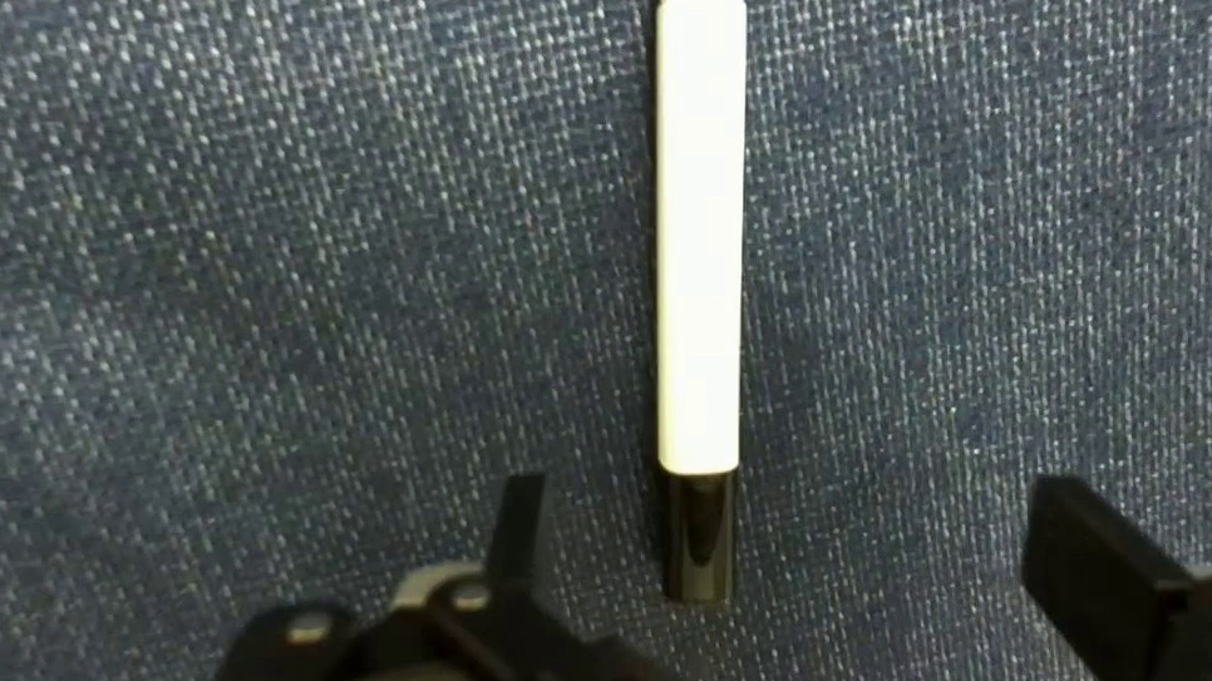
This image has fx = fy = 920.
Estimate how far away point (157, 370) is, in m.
0.202
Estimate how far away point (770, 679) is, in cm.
24.8
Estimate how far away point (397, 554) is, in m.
0.223
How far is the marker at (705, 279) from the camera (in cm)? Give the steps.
Actual span ≈ 1.9 cm
Edge pixels: (654, 278), (742, 280)
Apparent span = √((742 − 654)² + (280 − 278)²) = 88 px
Depth = focal length × actual span ÷ apparent span = 920 × 1.9 ÷ 88 = 19.9 cm
